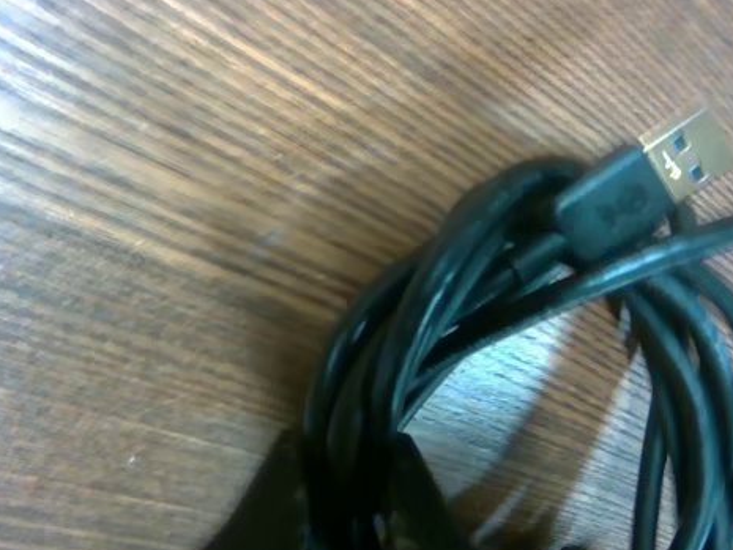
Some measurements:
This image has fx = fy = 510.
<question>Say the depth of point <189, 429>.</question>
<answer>About 0.099 metres from the camera.</answer>
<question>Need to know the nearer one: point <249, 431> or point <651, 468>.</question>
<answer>Going with point <249, 431>.</answer>
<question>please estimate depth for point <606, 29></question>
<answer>Looks like 0.116 metres.</answer>
